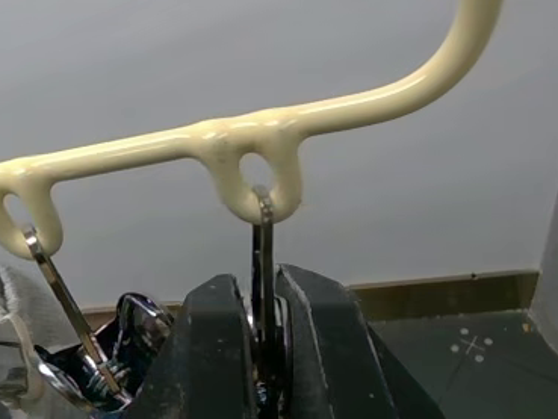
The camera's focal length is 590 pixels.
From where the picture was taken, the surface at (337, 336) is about 77 millimeters away.
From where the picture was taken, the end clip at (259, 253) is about 96 millimeters away.
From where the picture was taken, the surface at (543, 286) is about 1089 millimeters away.
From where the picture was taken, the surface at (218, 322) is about 77 millimeters away.
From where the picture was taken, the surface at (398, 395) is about 70 millimeters away.
